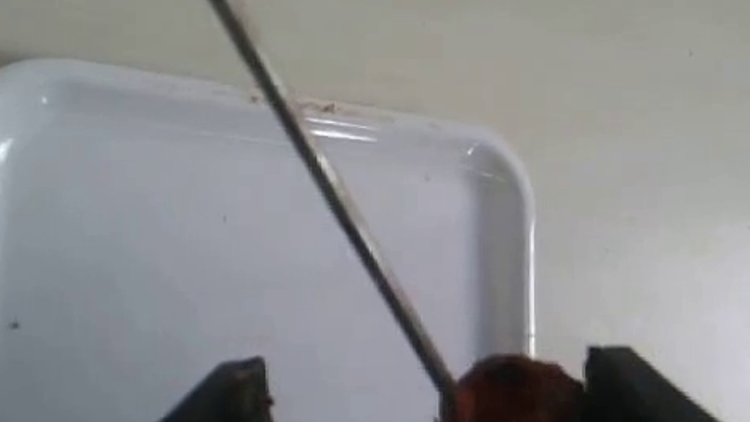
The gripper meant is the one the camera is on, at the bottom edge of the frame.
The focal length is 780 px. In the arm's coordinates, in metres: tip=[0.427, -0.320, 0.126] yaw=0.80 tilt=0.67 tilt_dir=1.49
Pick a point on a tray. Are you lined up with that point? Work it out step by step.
Tray: pixel (131, 234)
Where the gripper would land if lowered vertically: (425, 412)
Gap right in the picture ≈ -0.012 m
Gap up in the picture ≈ 0.027 m
Picture right, in the arm's axes = (cos(yaw), sin(yaw)) = (cos(0.80), sin(0.80)) = (0.697, 0.717)
Picture up, in the arm's axes = (-sin(yaw), cos(yaw)) = (-0.717, 0.697)
Move = gap right · picture right + gap up · picture up = -0.012 · (0.697, 0.717) + 0.027 · (-0.717, 0.697) = (-0.028, 0.010) m
Goal = tip + move = (0.427, -0.320) + (-0.028, 0.010) = (0.399, -0.310) m
Distance to move = √((-0.028)² + 0.010²) = 0.030 m
Lined up (within 0.02 m)? 0.030 ≥ 0.02, so no
